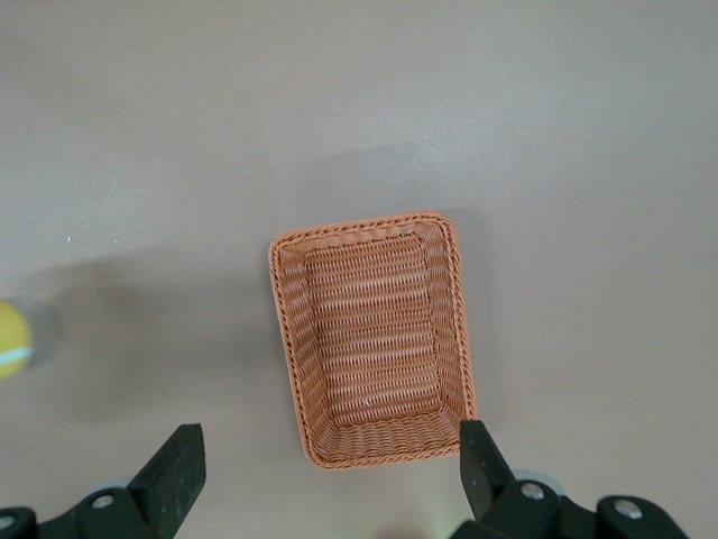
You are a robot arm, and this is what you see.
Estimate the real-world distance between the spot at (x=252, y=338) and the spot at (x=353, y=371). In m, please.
0.158 m

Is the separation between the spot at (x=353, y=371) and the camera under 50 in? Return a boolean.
true

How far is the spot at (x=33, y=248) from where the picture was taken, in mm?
632 mm

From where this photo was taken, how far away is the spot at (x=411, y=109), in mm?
582 mm

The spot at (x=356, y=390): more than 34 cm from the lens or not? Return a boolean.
true

